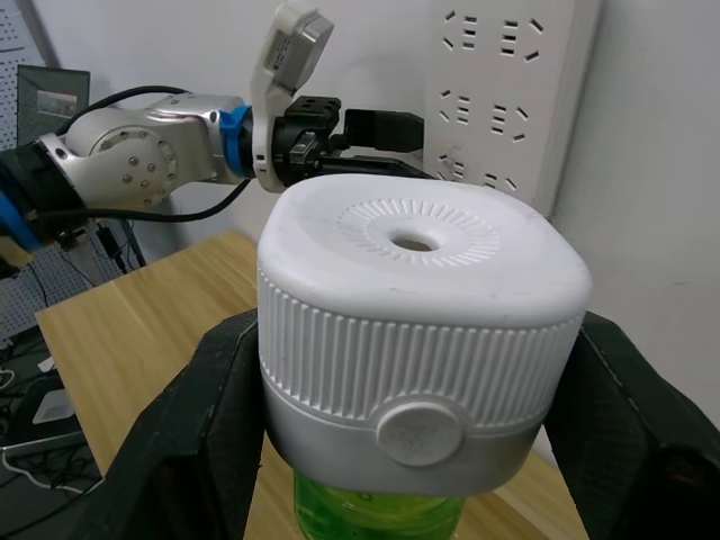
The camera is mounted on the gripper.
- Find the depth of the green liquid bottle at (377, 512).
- I'd say 3.2 in.
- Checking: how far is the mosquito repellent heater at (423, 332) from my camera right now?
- The camera is 2.4 in from the mosquito repellent heater at (423, 332).
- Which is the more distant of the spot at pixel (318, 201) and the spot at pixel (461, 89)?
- The spot at pixel (461, 89), by depth.
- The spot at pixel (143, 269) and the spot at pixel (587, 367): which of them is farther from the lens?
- It's the spot at pixel (143, 269).
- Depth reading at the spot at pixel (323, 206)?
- About 3.4 in from the camera.
